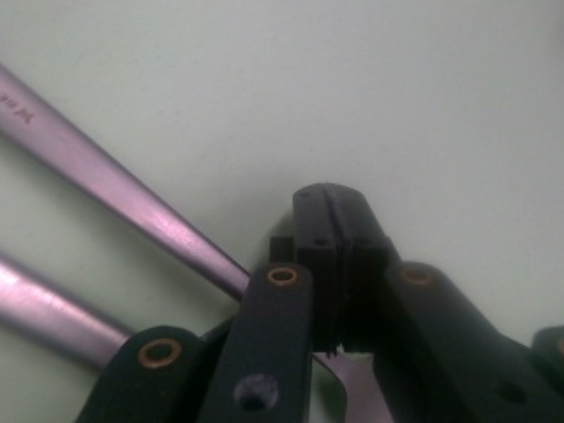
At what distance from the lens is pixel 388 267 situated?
7.7 cm

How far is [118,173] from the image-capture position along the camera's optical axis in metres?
0.080

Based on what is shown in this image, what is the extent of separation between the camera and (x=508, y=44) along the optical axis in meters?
0.179

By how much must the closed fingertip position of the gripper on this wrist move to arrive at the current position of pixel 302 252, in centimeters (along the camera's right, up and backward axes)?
(-0.7, -0.2, 3.5)

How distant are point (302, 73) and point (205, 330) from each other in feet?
0.274

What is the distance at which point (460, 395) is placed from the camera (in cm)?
4.7

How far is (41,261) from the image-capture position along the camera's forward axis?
81 millimetres

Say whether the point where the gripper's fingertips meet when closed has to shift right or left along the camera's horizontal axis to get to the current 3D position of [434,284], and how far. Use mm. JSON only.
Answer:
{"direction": "right", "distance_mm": 17}

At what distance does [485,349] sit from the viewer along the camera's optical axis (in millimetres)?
54

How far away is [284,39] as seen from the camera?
12.2 centimetres

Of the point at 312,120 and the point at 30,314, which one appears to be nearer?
the point at 30,314

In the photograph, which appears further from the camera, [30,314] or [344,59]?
[344,59]

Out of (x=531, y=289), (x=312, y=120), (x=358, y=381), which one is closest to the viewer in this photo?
(x=358, y=381)

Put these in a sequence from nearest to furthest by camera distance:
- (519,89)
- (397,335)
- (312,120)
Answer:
(397,335), (312,120), (519,89)

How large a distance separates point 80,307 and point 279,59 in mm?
89

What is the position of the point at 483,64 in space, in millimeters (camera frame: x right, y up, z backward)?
(89, 65, -166)

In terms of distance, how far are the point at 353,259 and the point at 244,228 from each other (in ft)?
0.114

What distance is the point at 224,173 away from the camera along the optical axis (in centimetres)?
10.3

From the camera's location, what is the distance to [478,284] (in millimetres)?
134

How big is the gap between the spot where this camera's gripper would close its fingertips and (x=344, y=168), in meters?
0.023

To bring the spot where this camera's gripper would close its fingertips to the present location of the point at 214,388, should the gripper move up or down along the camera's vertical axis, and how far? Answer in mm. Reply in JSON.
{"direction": "down", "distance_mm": 16}

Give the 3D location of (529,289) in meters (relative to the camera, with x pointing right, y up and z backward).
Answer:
(0.096, -0.030, -0.146)

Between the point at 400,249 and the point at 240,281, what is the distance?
62mm

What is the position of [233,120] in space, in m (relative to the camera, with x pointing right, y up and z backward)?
(-0.014, 0.026, -0.107)

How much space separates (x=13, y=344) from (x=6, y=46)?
0.066 m

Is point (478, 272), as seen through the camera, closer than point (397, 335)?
No

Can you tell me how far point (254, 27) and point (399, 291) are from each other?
3.61 inches
